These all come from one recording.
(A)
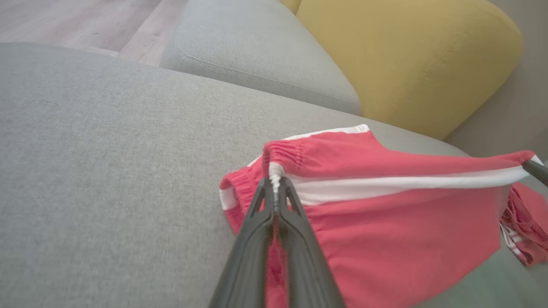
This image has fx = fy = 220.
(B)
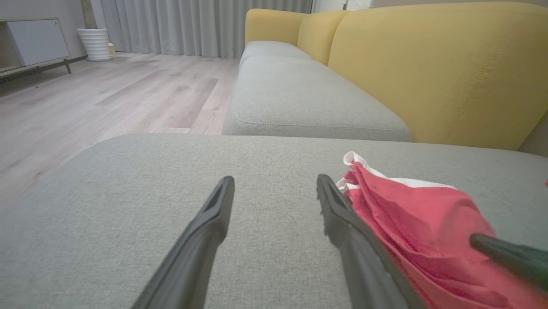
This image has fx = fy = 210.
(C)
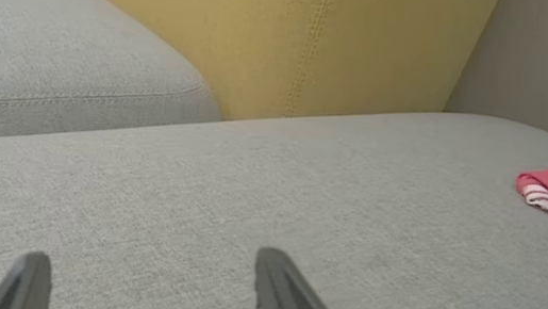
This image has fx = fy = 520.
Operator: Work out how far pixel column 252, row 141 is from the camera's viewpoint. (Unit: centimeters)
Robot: 37.3 cm.
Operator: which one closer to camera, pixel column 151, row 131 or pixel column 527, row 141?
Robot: Pixel column 151, row 131.
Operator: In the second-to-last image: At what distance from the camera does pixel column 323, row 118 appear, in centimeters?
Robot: 57.6 cm.
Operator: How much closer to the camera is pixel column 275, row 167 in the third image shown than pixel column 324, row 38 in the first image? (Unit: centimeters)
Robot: 68.3 cm.
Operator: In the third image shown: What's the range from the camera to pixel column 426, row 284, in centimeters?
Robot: 25.4 cm.
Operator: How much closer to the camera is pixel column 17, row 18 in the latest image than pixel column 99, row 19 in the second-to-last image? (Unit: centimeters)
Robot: 227.4 cm.
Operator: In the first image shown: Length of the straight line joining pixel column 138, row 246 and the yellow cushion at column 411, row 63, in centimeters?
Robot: 71.0 cm.
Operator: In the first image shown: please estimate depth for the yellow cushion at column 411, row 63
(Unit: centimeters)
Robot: 58.3 cm.
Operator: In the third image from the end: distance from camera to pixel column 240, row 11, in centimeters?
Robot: 77.3 cm.
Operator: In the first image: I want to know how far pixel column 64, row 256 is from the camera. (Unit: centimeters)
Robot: 12.7 cm.
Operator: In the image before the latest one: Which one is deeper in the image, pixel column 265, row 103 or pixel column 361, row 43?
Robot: Pixel column 361, row 43.
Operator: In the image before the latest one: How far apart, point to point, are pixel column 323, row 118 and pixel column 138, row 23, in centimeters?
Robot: 379.1 cm.
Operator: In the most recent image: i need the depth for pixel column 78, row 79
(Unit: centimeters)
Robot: 48.7 cm.
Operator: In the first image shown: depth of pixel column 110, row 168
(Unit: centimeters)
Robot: 17.9 cm.
